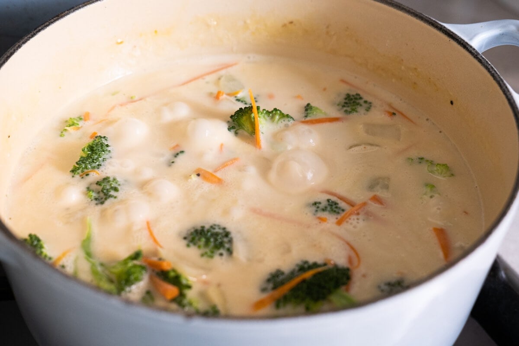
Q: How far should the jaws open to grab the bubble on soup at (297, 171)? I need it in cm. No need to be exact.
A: 3 cm
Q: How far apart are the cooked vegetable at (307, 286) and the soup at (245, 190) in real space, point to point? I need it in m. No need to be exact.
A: 0.08 m
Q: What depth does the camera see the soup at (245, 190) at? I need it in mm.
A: 414 mm
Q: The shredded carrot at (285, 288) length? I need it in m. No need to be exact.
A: 0.04 m
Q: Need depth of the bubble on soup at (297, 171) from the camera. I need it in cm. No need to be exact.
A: 42 cm
